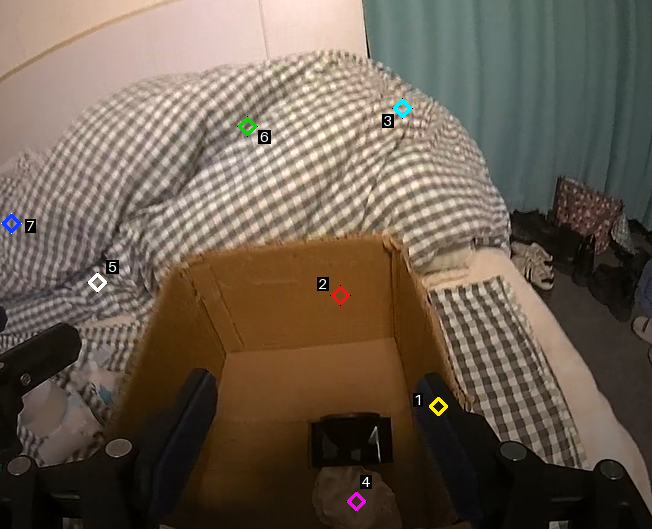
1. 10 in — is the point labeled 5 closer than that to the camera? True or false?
False
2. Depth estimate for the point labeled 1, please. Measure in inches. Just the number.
3.9
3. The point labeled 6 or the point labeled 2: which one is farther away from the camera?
point labeled 6
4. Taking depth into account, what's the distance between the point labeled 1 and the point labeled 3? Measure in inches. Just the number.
19.5
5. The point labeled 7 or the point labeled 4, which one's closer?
point labeled 4
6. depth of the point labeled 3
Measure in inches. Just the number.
19.9
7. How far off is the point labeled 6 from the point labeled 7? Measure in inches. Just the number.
16.0
